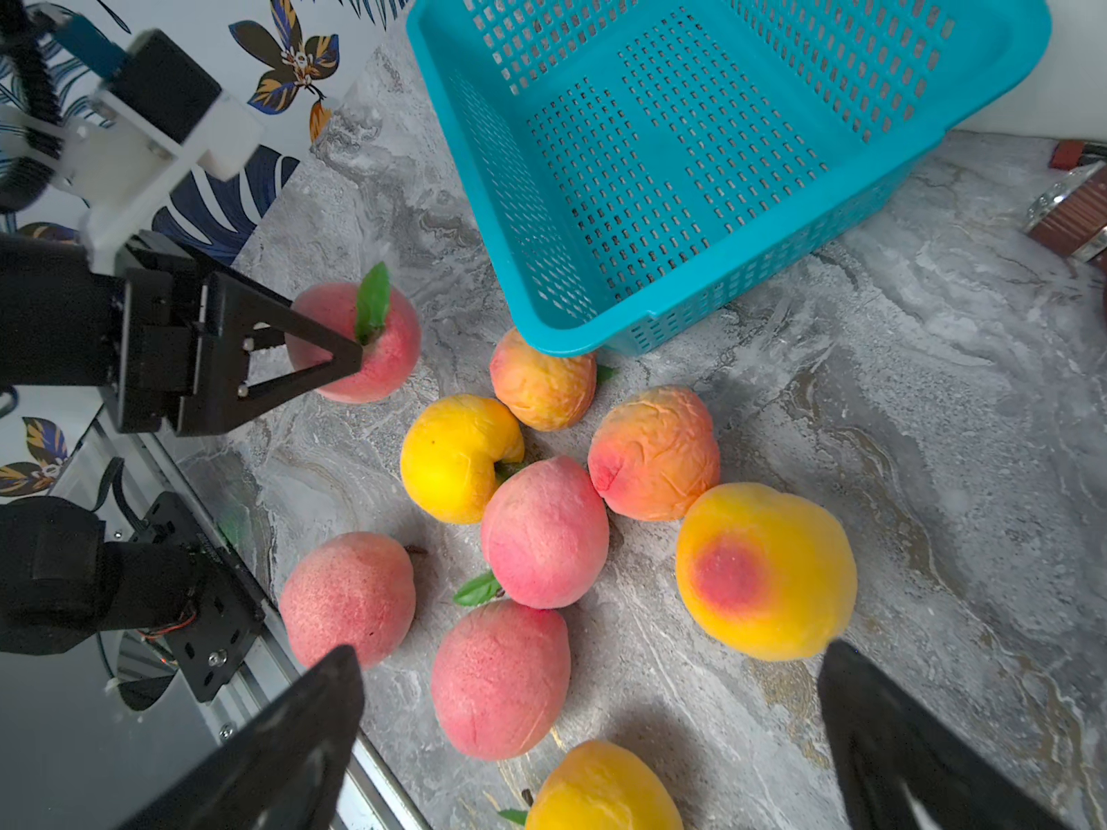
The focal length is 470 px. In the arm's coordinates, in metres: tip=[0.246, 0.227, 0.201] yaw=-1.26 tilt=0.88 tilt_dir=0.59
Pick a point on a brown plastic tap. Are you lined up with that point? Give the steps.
Brown plastic tap: at (1093, 223)
Going straight down, the gripper lands at: (705, 625)
Gap right in the image: about 0.205 m
Gap up in the image: about 0.175 m
Image right, in the arm's axes = (cos(yaw), sin(yaw)) = (cos(-1.26), sin(-1.26)) = (0.306, -0.952)
Image up, in the arm's axes = (-sin(yaw), cos(yaw)) = (0.952, 0.306)
Move = gap right * image right + gap up * image up = 0.205 * (0.306, -0.952) + 0.175 * (0.952, 0.306) = (0.229, -0.142) m
Goal = tip + move = (0.246, 0.227) + (0.229, -0.142) = (0.475, 0.085) m
Distance to move = sqrt(0.229^2 + (-0.142)^2) = 0.269 m
Lined up (within 0.02 m)? 0.269 >= 0.02, so no
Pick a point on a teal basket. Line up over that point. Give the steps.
Teal basket: at (673, 142)
Going straight down, the gripper lands at: (705, 625)
Gap right in the image: about 0.002 m
Gap up in the image: about 0.327 m
Image right, in the arm's axes = (cos(yaw), sin(yaw)) = (cos(-1.26), sin(-1.26)) = (0.306, -0.952)
Image up, in the arm's axes = (-sin(yaw), cos(yaw)) = (0.952, 0.306)
Move = gap right * image right + gap up * image up = 0.002 * (0.306, -0.952) + 0.327 * (0.952, 0.306) = (0.312, 0.098) m
Goal = tip + move = (0.246, 0.227) + (0.312, 0.098) = (0.558, 0.325) m
Distance to move = sqrt(0.312^2 + 0.098^2) = 0.327 m
Lined up before moving (within 0.02 m)? 0.327 >= 0.02, so no
